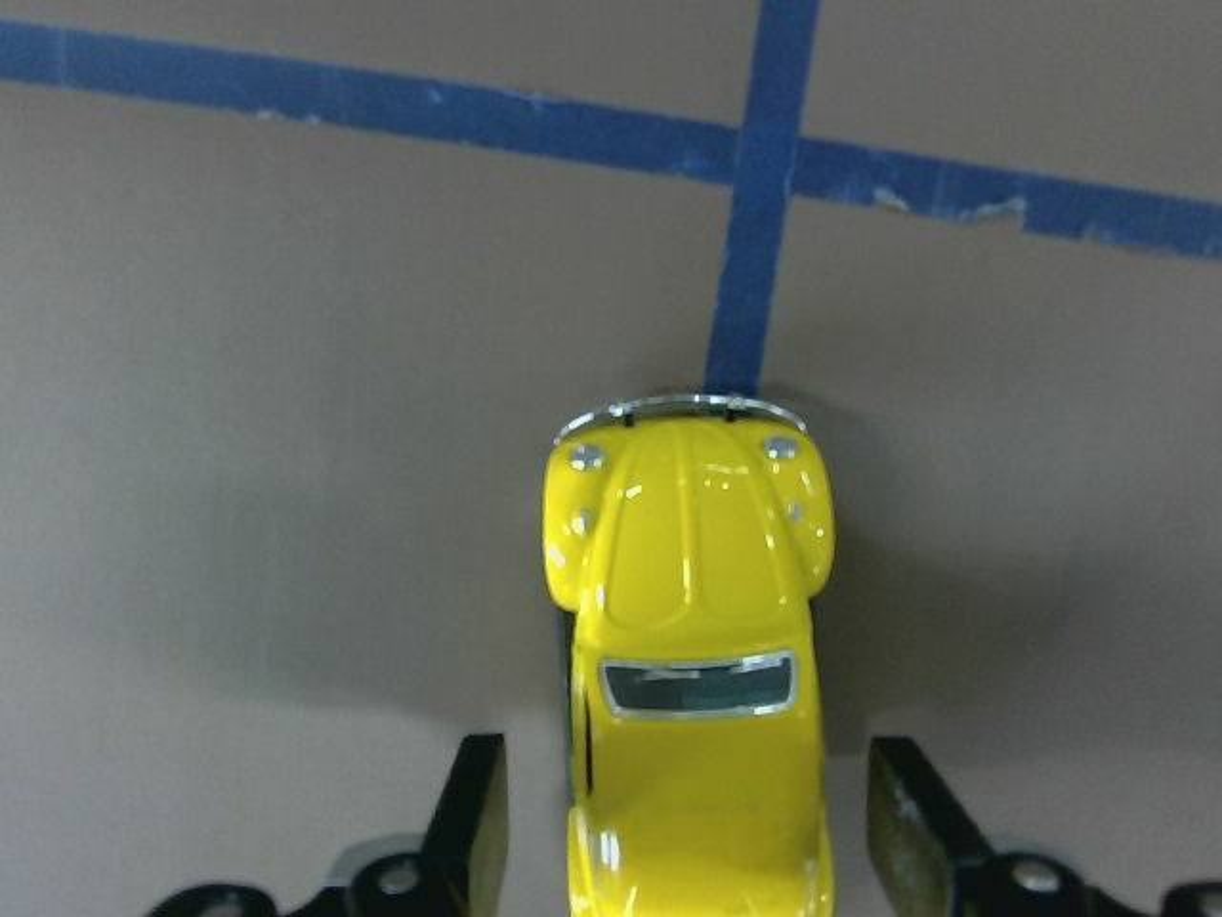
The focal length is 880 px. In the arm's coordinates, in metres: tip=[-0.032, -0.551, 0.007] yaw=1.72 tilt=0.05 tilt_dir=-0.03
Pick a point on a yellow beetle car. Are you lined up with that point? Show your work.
Yellow beetle car: at (690, 539)
Going straight down, the gripper lands at: (684, 778)
Error right in the image ≈ -0.001 m
Error up in the image ≈ 0.049 m
Image right, in the arm's axes = (cos(yaw), sin(yaw)) = (cos(1.72), sin(1.72)) = (-0.149, 0.989)
Image up, in the arm's axes = (-sin(yaw), cos(yaw)) = (-0.989, -0.149)
Move = error right × image right + error up × image up = -0.001 × (-0.149, 0.989) + 0.049 × (-0.989, -0.149) = (-0.048, -0.008) m
New position = tip + move = (-0.032, -0.551) + (-0.048, -0.008) = (-0.080, -0.559) m
Distance to move = √((-0.048)² + (-0.008)²) = 0.049 m
Lined up (within 0.02 m)? 0.049 ≥ 0.02, so no
